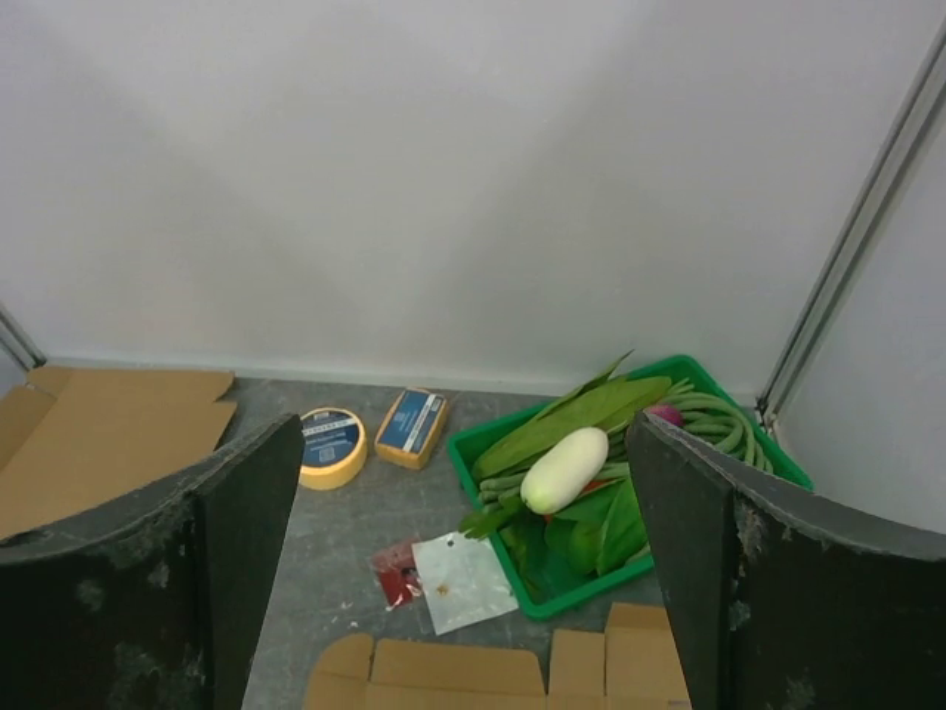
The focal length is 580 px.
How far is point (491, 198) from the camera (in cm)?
68.4
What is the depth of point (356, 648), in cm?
60.3
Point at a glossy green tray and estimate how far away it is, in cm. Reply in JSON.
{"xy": [553, 583], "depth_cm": 65.2}
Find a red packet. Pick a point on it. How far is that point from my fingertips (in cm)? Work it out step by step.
Where the fingertips would meet: pixel (461, 426), depth ≈ 14.9 cm
Red packet: pixel (395, 570), depth ≈ 67.1 cm
Forward = object depth − fingertip depth = 67.1 − 14.9 = 52.2 cm
Right of the fingertips ≈ -8.5 cm
Down from the fingertips ≈ 23.1 cm
Total distance = √(forward² + right² + down²) = √(52.2² + (-8.5)² + 23.1²) = 57.7 cm
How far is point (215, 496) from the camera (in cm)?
9.9
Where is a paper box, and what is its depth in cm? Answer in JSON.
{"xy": [625, 666], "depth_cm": 58.5}
